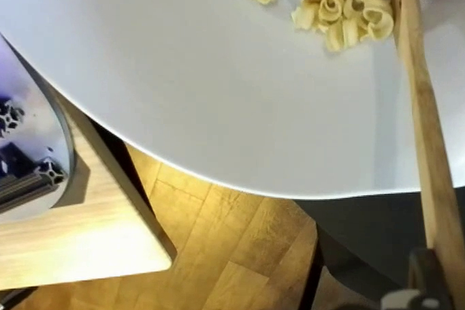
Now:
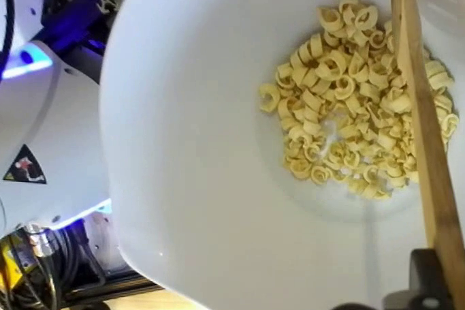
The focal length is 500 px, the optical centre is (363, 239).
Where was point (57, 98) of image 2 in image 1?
out of view
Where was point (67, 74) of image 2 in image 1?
out of view
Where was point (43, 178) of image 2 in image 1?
out of view
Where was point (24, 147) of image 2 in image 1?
out of view
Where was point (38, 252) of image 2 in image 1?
out of view
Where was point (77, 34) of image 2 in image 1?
out of view
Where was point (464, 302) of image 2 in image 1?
on the gripper
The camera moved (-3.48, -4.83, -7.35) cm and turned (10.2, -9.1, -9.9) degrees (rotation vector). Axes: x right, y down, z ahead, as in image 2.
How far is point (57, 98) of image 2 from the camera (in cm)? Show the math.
Same point in image 1: out of view, so can't triangulate
Depth by eye ≈ 47.3 cm
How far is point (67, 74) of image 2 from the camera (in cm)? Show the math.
Same point in image 1: out of view, so can't triangulate
Depth by eye ≈ 49.0 cm
